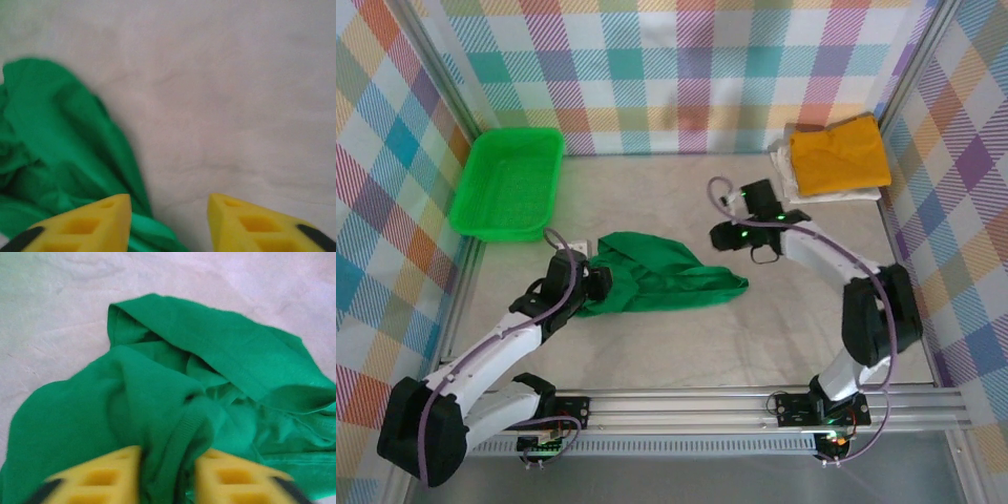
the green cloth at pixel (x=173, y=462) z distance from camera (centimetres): 7.4
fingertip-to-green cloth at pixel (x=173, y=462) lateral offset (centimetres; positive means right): +0.2
